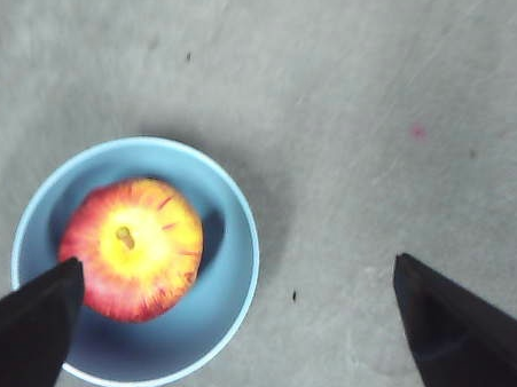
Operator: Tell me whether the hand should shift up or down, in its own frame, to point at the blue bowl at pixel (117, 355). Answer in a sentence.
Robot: You'd move down.
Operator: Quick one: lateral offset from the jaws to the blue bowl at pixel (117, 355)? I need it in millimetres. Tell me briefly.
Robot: 61mm to the left, approximately.
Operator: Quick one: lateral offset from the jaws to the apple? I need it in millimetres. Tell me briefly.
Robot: 51mm to the left, approximately.
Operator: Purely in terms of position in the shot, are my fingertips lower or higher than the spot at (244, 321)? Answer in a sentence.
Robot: In the shot, the fingertips appear higher than the spot at (244, 321).
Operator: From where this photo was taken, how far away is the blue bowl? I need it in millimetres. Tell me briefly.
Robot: 257mm.
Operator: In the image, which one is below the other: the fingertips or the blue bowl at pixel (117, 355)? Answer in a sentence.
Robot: The blue bowl at pixel (117, 355) appears below the fingertips in the image.
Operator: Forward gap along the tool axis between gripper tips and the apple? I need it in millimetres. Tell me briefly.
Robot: Close to 114mm.
